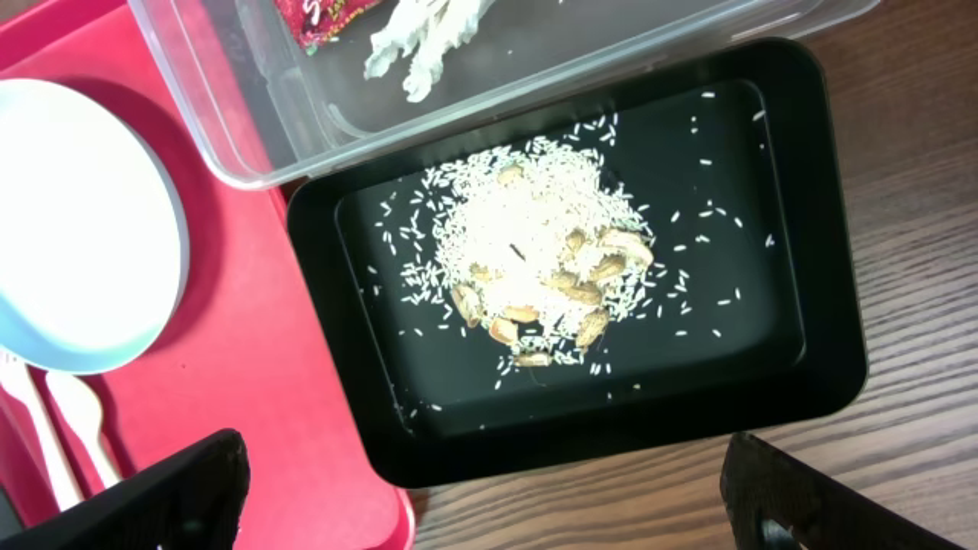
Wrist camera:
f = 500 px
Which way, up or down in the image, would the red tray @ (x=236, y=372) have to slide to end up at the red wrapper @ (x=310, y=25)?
Up.
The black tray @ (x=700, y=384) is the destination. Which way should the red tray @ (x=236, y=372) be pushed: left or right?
Right.
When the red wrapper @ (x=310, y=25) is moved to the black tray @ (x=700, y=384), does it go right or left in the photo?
Right.
